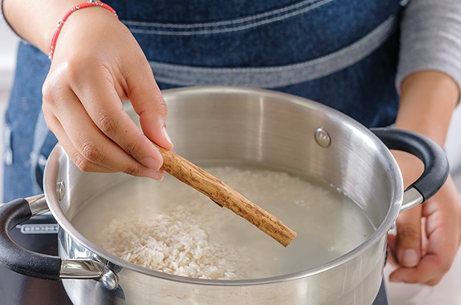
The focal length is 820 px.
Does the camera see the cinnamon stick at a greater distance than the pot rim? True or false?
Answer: true
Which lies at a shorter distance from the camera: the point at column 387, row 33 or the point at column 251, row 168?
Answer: the point at column 251, row 168
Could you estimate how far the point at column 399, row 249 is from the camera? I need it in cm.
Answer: 68 centimeters
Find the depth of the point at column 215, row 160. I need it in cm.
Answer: 73 centimeters
